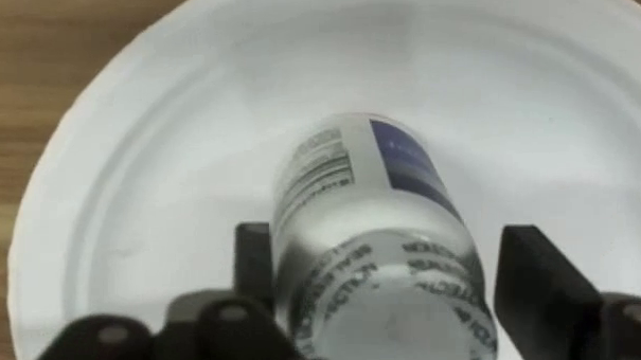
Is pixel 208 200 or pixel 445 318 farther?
pixel 208 200

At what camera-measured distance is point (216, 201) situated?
224 millimetres

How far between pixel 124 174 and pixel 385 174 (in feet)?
0.237

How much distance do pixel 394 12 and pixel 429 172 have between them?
39mm

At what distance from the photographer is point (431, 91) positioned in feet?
0.688

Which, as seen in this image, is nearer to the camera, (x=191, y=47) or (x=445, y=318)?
(x=445, y=318)

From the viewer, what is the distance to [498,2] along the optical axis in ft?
0.629

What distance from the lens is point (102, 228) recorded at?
213 mm

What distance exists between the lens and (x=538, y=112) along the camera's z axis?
0.212 metres

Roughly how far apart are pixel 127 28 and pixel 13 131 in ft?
0.152

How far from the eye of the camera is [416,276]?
0.476 ft

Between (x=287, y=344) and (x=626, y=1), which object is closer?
(x=287, y=344)

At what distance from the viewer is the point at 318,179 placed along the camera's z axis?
0.596 ft

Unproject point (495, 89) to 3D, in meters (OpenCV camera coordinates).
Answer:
(0.045, -0.024, 0.207)

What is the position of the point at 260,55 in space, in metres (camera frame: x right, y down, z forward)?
(-0.015, -0.031, 0.190)

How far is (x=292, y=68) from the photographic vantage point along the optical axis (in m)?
0.196

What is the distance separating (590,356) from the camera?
132mm

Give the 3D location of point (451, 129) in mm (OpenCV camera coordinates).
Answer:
(36, -14, 219)

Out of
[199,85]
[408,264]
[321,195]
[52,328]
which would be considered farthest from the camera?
[52,328]

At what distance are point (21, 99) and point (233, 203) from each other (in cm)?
6.7

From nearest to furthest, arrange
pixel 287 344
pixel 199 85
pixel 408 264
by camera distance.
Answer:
pixel 287 344 < pixel 408 264 < pixel 199 85

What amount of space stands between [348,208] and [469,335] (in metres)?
0.034
